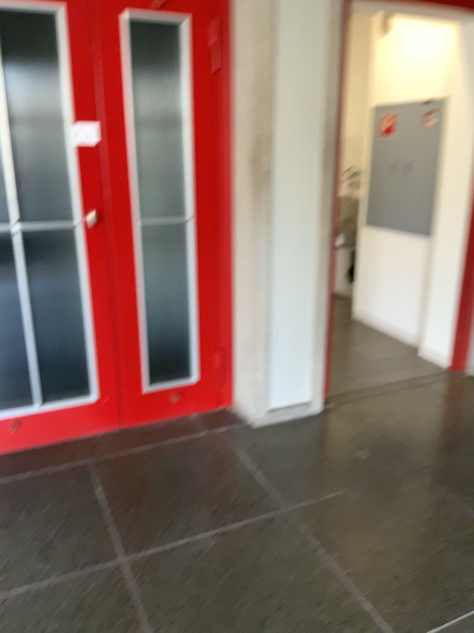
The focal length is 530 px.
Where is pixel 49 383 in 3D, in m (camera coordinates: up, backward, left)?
(-0.33, -2.57, 0.92)

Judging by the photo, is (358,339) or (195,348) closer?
(195,348)

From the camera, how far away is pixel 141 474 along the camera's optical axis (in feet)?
7.76

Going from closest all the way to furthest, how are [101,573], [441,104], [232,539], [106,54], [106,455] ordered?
[101,573] < [232,539] < [106,54] < [106,455] < [441,104]

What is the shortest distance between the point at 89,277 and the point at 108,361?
443mm

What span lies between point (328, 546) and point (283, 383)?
1.03 meters

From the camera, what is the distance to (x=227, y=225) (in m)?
2.69

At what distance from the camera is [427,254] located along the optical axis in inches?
146

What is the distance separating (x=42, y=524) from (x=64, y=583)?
0.34 metres

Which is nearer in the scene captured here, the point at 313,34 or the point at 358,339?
the point at 313,34

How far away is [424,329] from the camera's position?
376 centimetres

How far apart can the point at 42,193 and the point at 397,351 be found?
2630 mm

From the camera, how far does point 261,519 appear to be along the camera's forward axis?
2.09m

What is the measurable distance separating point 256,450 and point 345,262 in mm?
2596

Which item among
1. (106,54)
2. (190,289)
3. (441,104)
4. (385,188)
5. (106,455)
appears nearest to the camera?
(106,54)

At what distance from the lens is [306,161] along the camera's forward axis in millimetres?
2541

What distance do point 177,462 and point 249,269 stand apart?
980 millimetres

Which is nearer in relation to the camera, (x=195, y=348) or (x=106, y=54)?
(x=106, y=54)

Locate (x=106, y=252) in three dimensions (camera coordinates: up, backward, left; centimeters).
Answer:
(29, -249, 62)

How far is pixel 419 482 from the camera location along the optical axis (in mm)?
2324

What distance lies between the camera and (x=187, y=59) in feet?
7.86

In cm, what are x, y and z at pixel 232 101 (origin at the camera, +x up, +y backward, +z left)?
(99, -247, 3)

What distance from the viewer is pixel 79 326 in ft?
8.34
